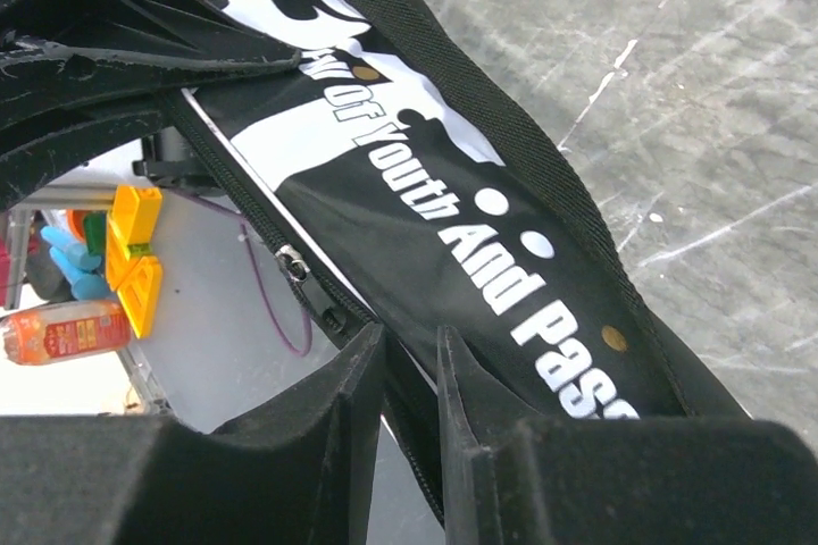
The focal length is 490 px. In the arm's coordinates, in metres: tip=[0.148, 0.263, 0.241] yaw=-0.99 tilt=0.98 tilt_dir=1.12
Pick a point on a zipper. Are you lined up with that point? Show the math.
Zipper: pixel (325, 300)
Going straight down, the gripper lands at: (410, 331)
Offset right in the image ≈ -0.023 m
Offset up in the image ≈ 0.009 m
Image right, in the arm's axes = (cos(yaw), sin(yaw)) = (cos(-0.99), sin(-0.99)) = (0.549, -0.836)
Image up, in the arm's axes = (-sin(yaw), cos(yaw)) = (0.836, 0.549)
Move = offset right × image right + offset up × image up = -0.023 × (0.549, -0.836) + 0.009 × (0.836, 0.549) = (-0.005, 0.024) m
Target = tip + move = (0.148, 0.263) + (-0.005, 0.024) = (0.143, 0.287) m
Length of the move = √((-0.005)² + 0.024²) = 0.025 m
Lined up (within 0.02 m)? 0.025 ≥ 0.02, so no
